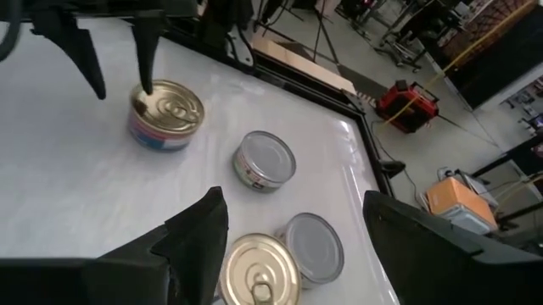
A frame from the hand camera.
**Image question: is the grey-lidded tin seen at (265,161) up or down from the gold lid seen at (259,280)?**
Up.

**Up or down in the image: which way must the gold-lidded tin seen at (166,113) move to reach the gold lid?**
Down.

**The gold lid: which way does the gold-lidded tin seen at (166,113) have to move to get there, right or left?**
Right.

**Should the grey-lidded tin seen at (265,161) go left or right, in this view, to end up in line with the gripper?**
Right.

